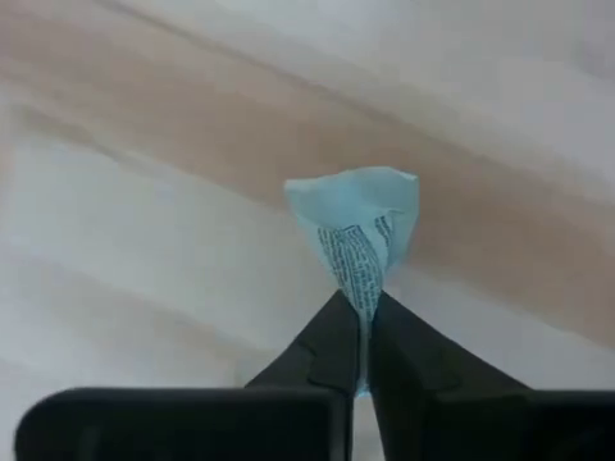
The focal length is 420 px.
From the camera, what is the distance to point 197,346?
13.6 centimetres

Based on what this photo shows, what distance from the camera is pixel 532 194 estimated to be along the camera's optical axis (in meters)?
0.110

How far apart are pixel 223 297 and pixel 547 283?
9.6 cm

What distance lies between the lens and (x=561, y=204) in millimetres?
110

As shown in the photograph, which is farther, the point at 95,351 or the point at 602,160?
the point at 95,351

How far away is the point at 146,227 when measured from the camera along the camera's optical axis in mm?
128

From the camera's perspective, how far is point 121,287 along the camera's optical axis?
0.440 ft

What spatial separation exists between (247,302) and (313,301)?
2.1cm

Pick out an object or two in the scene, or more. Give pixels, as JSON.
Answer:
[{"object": "crumpled packet", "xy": [358, 231]}]

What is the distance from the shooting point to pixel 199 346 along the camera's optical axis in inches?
5.36

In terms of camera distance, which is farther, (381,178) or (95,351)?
(95,351)

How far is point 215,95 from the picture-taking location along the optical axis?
115 millimetres

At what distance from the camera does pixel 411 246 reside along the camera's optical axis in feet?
0.388

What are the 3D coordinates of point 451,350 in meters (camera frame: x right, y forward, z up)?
(0.025, 0.070, -0.021)

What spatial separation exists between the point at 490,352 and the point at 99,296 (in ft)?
0.409

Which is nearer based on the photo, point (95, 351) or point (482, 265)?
point (482, 265)

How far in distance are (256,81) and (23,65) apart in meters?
0.068

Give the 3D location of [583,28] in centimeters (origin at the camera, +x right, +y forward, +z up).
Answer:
(6.8, 9.9, 4.9)
